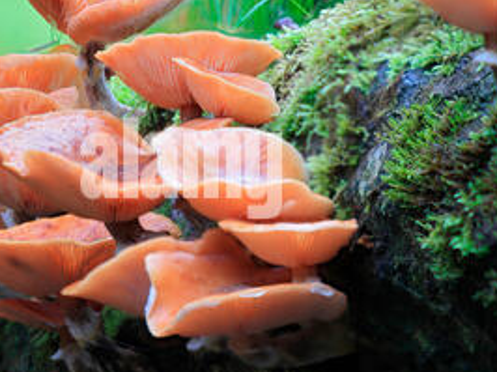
Prompt: How far into the scene is the small mushroom near (230, 294), counting from the camera? I need it in centimetres. Just the number.
Response: 24.8

Prompt: How far do you reckon the spot at pixel (284, 234) is from the small mushroom near (230, 294)? I need it in centimetres. Just the number.
Response: 2.1

Prompt: Quick one: depth of the spot at pixel (445, 191)? I need it in centimetres. Just the number.
Response: 27.2

Prompt: how far away is the spot at pixel (135, 260) from the spot at pixel (445, 191)
I need it in centimetres. Just the number.
Response: 8.7

Prompt: How far does the spot at pixel (284, 234) lie from the point of view of this shot? I need it in centimetres. Just the number.
Response: 25.3

Prompt: Estimate the camera's range to the spot at pixel (135, 260). I need it in centimetres. Just the number.
Response: 26.7

